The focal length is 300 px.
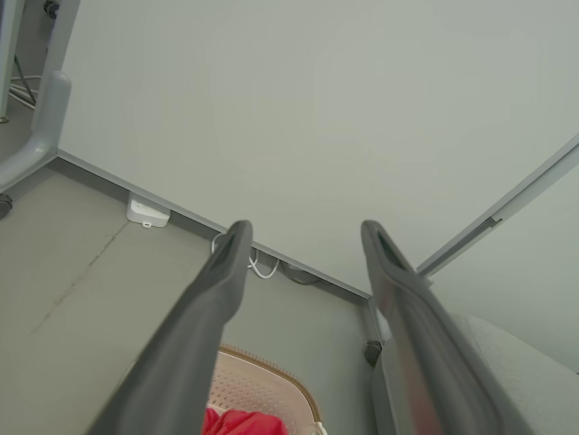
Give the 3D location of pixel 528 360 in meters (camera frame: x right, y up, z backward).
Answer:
(0.484, -0.294, -0.551)

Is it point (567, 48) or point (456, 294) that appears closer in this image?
point (567, 48)

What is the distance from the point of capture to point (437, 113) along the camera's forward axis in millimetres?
581

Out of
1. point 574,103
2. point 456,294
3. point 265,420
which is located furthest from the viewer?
point 456,294

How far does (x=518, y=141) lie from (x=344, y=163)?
1.315 ft

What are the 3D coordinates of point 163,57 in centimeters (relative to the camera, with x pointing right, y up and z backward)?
(-22.9, 29.3, -54.2)

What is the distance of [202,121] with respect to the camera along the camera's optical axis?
611mm

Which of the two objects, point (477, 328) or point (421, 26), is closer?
point (421, 26)

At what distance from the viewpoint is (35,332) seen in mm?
483

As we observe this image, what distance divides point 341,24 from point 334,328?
2.474ft

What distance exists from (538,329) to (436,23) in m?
1.154

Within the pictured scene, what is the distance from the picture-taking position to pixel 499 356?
1.711ft

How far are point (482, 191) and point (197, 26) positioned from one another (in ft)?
2.347

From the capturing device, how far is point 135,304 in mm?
601

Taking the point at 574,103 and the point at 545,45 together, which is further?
the point at 574,103

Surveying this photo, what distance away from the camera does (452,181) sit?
67.5cm

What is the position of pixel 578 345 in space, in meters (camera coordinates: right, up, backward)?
(1.182, -0.528, -1.073)

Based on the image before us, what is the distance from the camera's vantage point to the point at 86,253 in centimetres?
61.8

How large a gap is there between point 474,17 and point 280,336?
78.3 cm

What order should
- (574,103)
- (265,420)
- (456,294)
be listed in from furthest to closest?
(456,294) > (574,103) > (265,420)

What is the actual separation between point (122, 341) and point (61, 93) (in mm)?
479

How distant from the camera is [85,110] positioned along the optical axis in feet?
1.984

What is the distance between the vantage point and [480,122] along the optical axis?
0.588 meters
